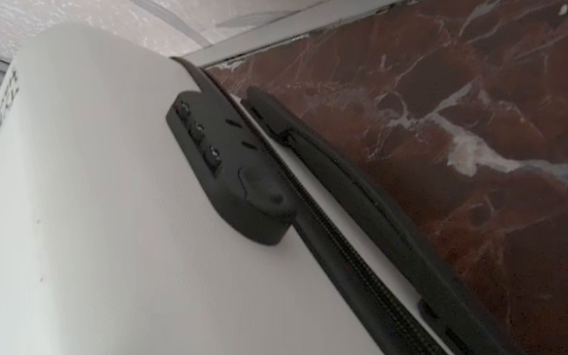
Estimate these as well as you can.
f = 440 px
How far would I have to move to get from the spot at pixel x=71, y=165 to the black lock @ x=236, y=171 in a straight line in mm? Just the number.
57
The spot at pixel x=4, y=152 from the spot at pixel x=273, y=281, distance in mm? Just the number.
135
Check whether the distance from the camera to the spot at pixel x=4, y=152 is below 78 millimetres.
nope
Are the camera and the spot at pixel x=259, y=185 separated by more than 300 millimetres?
nope
Please compare the black lock @ x=236, y=171 and the spot at pixel x=486, y=11 and say which is nearer to the camera.
black lock @ x=236, y=171
Distance from camera: which is greater, the spot at pixel x=380, y=50 or the spot at pixel x=71, y=165?
spot at pixel x=380, y=50
Let me know the depth of the spot at pixel x=273, y=281. Measure in mm. Just the number.
136
What's the z-distance of the spot at pixel x=166, y=199 from the camera in mm? Just the number.
141
